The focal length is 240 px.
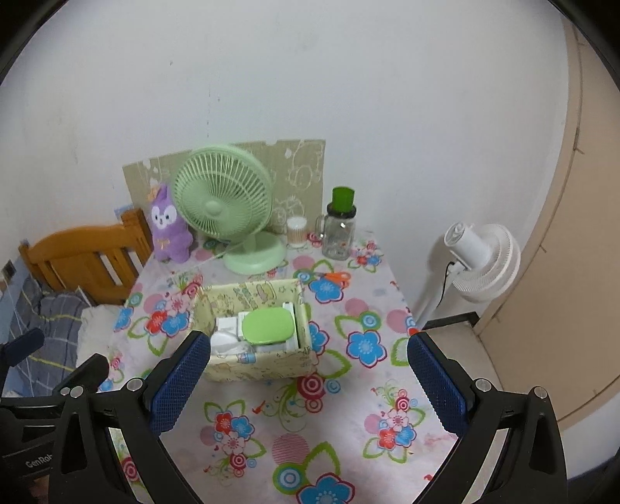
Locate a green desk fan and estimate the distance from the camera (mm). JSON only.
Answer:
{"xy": [225, 206], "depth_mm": 410}

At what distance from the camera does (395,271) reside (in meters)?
0.891

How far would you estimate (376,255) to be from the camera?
0.645m

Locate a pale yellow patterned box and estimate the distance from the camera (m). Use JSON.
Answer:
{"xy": [217, 370], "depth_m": 0.331}

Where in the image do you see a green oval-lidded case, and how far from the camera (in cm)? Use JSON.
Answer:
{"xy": [267, 327], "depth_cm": 40.0}

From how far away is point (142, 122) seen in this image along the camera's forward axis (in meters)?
0.433

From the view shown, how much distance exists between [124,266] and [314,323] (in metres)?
0.728

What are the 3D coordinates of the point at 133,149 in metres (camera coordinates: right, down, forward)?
(-0.488, -0.323, 0.475)

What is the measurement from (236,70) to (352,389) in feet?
2.345

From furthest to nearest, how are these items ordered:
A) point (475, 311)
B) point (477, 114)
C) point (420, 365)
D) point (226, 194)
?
point (475, 311) → point (477, 114) → point (226, 194) → point (420, 365)

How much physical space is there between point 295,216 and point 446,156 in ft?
1.667

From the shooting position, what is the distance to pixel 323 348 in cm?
43.2

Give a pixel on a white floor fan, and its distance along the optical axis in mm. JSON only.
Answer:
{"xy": [481, 264], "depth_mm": 622}

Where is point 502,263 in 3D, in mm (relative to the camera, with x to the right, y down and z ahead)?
(589, -8, 549)

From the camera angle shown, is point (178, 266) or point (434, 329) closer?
point (178, 266)

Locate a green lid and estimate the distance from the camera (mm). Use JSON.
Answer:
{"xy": [343, 199], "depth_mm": 521}

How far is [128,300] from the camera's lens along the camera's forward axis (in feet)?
1.636

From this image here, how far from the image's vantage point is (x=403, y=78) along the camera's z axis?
436 mm

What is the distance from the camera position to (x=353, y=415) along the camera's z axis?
333mm

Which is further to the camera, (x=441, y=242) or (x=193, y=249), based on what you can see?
(x=441, y=242)

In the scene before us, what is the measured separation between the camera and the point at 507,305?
37.83 inches

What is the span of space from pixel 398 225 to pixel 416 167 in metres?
0.210

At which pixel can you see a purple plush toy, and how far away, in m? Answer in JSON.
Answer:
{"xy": [169, 225], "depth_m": 0.553}
